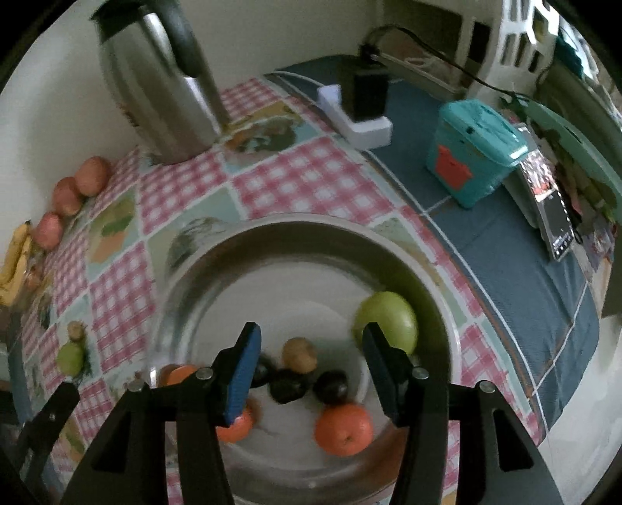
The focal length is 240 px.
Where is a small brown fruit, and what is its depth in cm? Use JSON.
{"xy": [299, 353], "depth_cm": 15.0}
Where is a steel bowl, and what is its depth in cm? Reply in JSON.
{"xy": [392, 249], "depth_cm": 15.9}
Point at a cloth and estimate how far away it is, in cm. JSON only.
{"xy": [181, 189], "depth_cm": 24.3}
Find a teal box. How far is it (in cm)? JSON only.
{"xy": [473, 151], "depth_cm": 14.4}
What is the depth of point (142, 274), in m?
0.211
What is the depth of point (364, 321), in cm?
14.6
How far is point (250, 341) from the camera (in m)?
0.101
